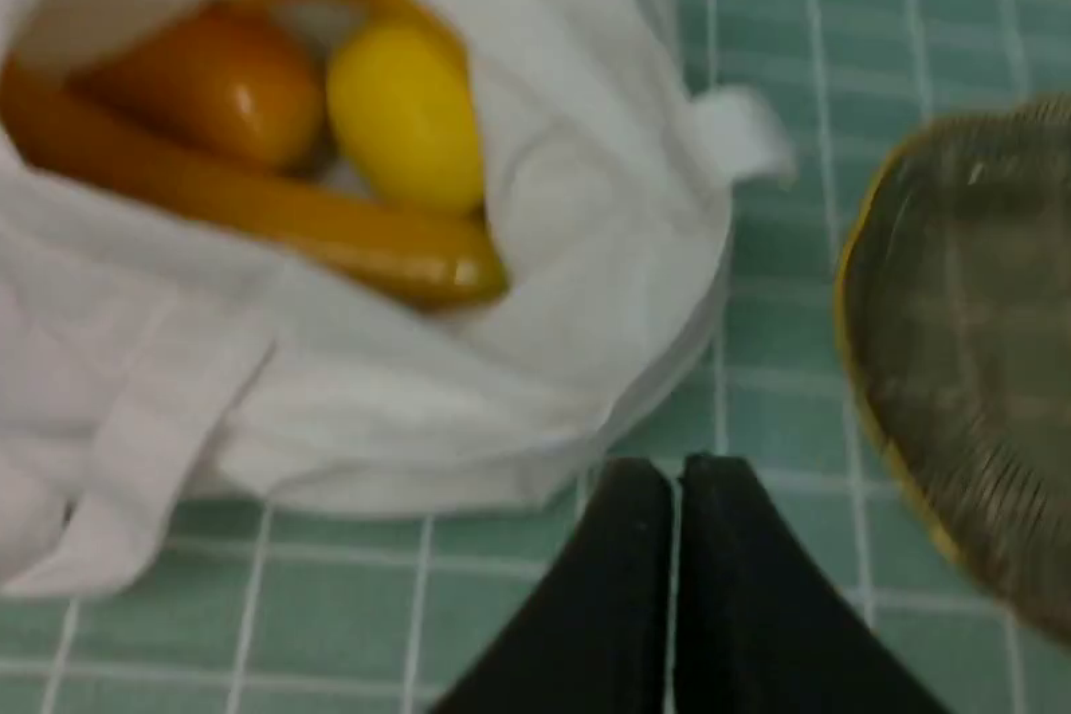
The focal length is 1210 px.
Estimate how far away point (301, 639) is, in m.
0.360
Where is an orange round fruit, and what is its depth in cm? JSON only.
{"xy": [219, 83], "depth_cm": 38.9}
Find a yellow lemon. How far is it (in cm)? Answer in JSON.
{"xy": [405, 116], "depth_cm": 38.3}
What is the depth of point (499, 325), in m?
0.328
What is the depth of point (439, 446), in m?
0.289
